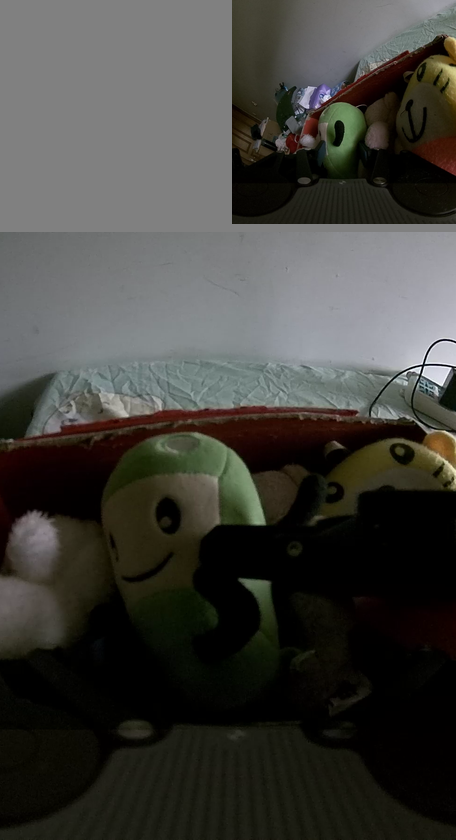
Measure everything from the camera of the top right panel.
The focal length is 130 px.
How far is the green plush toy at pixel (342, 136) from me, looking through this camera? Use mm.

120

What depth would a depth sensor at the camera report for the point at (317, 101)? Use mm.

590

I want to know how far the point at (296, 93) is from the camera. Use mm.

675

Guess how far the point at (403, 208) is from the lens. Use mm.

36

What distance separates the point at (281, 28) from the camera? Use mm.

460

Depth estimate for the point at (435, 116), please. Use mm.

74

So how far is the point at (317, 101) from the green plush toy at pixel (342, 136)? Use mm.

492

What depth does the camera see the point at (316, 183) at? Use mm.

56

